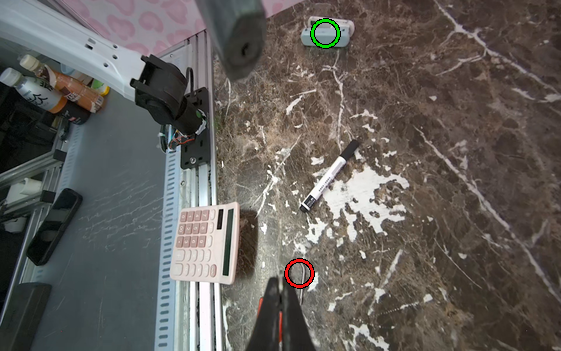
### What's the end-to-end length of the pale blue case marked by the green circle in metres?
Around 0.106 m

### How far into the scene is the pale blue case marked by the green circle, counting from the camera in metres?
Around 0.406 m

